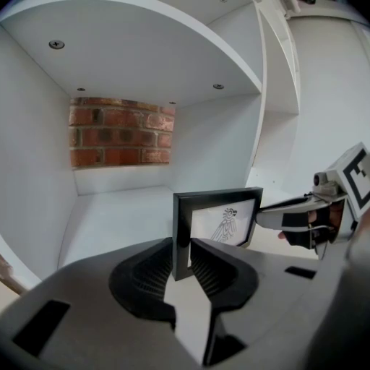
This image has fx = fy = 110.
<question>Tell me how much more distant point column 162, row 143 is than the small drawing at column 224, row 223.</question>
<answer>Just about 25.2 centimeters.</answer>
<question>For this image, determine the depth of point column 190, row 168.</question>
<answer>Point column 190, row 168 sits about 24.2 centimeters away.</answer>
<question>Looking at this photo, is point column 168, row 257 farther from the camera than point column 147, row 182? (yes/no)</question>
<answer>No</answer>
<question>Which is closer: point column 85, row 154, point column 246, row 147?</question>
<answer>Point column 246, row 147.</answer>
<question>Could you work out the distance between the brick wall at column 121, row 134 and the small drawing at column 224, row 223?</question>
<answer>I'd say 35.5 centimeters.</answer>
<question>Roughly how far is point column 162, row 143 from point column 147, row 182 in the actual scene?</question>
<answer>approx 16.5 centimeters</answer>
<question>Could you estimate how far the brick wall at column 121, row 134 is from the camera?</question>
<answer>28.7 centimeters, roughly.</answer>
